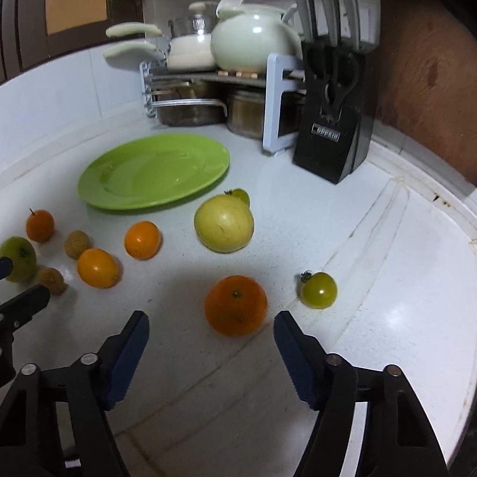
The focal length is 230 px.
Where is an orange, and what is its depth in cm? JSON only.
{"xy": [235, 307], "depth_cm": 13.3}
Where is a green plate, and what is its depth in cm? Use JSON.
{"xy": [160, 169], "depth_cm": 30.4}
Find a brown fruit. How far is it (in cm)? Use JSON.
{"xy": [76, 244], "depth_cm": 19.1}
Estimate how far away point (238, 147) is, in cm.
36.1
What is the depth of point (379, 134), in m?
0.307
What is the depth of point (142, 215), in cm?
24.3
